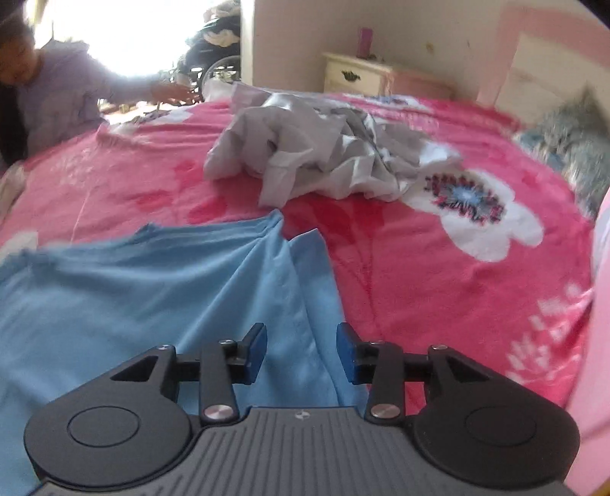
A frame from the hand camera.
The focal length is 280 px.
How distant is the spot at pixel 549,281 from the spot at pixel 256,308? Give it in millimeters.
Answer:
About 309 millimeters
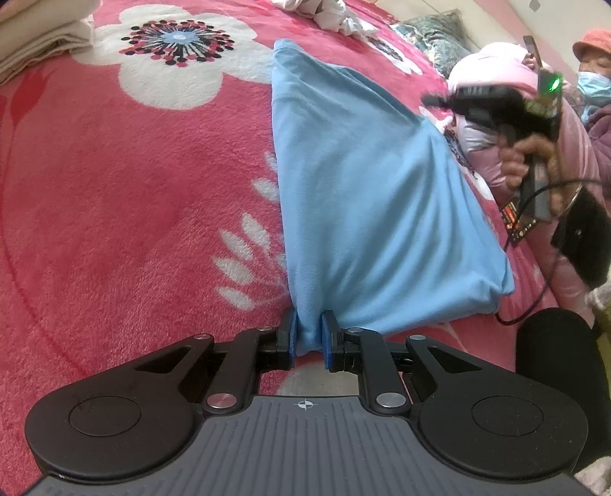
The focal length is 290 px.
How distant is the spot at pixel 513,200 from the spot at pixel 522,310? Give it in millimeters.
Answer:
About 195 millimeters
